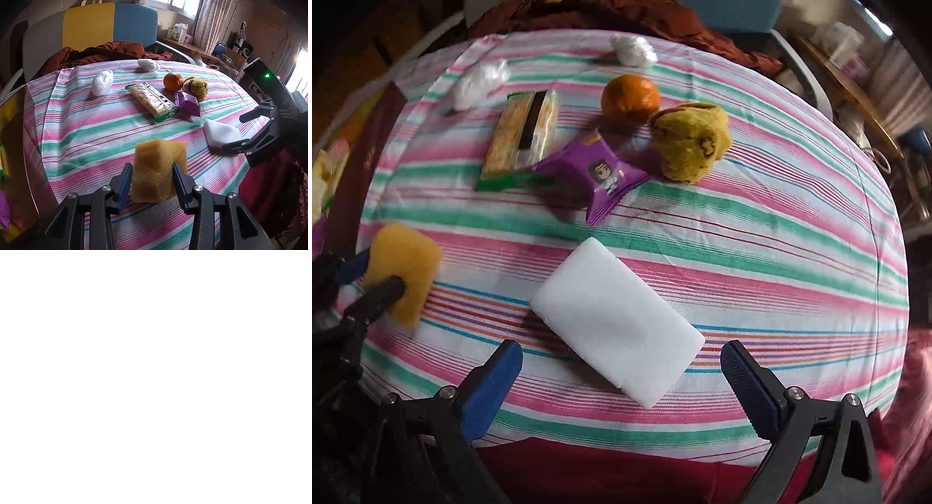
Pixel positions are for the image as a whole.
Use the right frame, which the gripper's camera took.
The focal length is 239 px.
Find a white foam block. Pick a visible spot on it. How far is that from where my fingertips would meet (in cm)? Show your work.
Where the fingertips would meet: at (622, 337), depth ≈ 12.9 cm
White foam block: at (616, 322), depth ≈ 12.5 cm
Ahead = object depth − fingertip depth = 12.5 − 12.9 = -0.4 cm
Right of the fingertips ≈ -0.3 cm
Down from the fingertips ≈ -0.9 cm
Total distance = √(ahead² + right² + down²) = √((-0.4)² + (-0.3)² + (-0.9)²) = 1.0 cm
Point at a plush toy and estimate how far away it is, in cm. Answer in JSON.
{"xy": [690, 141], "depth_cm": 13.0}
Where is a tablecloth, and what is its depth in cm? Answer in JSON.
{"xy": [777, 252], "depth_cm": 16.9}
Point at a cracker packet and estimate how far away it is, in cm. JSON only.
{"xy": [523, 132], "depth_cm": 14.7}
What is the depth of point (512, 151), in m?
0.144
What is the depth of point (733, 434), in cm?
13.6
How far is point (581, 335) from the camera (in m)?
0.122
